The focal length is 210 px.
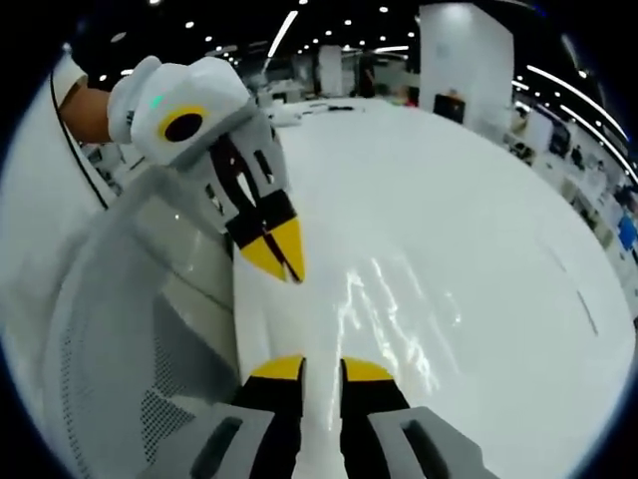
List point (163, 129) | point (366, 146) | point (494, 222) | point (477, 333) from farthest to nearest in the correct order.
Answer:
point (366, 146) > point (494, 222) > point (477, 333) > point (163, 129)

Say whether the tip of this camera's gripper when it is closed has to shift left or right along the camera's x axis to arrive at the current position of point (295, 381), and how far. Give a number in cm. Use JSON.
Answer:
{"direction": "left", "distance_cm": 2.1}

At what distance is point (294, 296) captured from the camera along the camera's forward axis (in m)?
0.231

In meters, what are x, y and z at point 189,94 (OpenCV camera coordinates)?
(-0.066, -0.082, 0.069)

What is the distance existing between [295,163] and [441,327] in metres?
0.456

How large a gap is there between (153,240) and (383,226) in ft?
1.061

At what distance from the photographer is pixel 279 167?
0.448 ft

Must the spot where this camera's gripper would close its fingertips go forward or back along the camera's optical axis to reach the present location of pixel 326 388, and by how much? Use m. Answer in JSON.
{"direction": "forward", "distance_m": 0.035}

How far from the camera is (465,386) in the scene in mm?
143

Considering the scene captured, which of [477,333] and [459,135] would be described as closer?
[477,333]

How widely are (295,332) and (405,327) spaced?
0.114m

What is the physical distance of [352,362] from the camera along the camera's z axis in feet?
0.312

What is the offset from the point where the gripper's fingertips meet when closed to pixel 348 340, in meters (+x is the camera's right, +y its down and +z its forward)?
(0.018, 0.030, 0.066)

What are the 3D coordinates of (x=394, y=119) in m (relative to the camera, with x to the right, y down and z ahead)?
(0.406, -0.728, 0.916)

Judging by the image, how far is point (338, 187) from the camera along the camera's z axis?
389 millimetres

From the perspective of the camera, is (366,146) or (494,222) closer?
(494,222)

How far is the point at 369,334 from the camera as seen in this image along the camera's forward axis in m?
0.197

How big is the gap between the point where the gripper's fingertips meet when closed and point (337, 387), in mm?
74

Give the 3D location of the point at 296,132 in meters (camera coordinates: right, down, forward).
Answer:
(-0.084, -0.456, 0.693)

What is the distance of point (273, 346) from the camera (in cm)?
19.2

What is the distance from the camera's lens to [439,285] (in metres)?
0.230

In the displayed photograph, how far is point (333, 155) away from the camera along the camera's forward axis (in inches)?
19.96

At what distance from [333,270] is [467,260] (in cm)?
19.9

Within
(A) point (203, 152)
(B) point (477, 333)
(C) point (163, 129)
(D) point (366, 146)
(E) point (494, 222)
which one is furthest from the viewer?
(D) point (366, 146)

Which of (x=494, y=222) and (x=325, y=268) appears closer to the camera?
(x=325, y=268)

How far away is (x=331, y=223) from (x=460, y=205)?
27.4 centimetres

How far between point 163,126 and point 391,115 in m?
1.312
